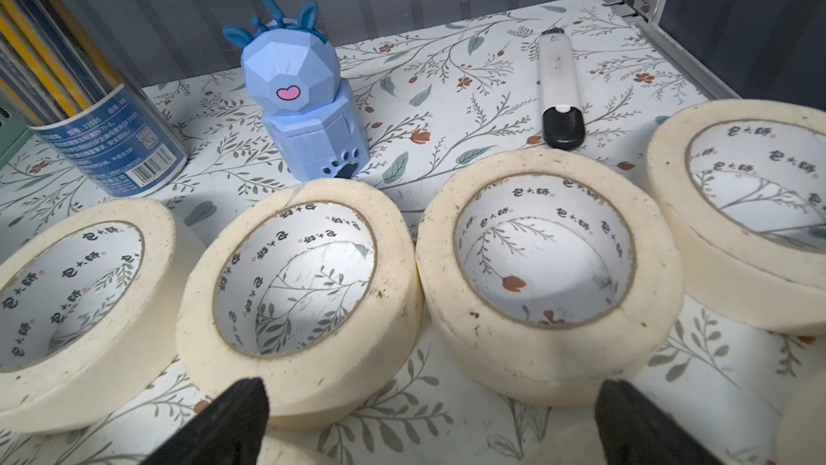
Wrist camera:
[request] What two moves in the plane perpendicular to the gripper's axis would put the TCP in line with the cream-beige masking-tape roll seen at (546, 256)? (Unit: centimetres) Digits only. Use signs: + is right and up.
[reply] 6.2, -3.1
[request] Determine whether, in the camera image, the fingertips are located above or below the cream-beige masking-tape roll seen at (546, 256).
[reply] below
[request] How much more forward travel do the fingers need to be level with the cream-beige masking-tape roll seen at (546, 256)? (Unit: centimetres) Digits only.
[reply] 10.5
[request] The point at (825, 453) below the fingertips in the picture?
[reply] yes
